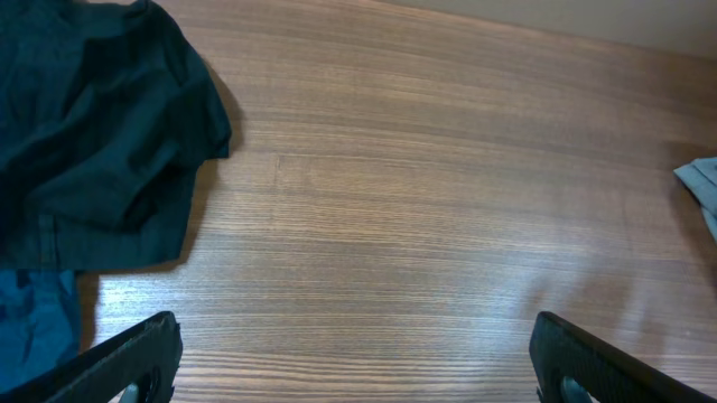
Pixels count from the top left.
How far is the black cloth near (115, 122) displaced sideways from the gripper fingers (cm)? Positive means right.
-23.1
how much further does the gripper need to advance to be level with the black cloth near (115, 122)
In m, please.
0.269
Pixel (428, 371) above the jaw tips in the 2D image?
no
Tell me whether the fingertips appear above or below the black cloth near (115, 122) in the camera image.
below
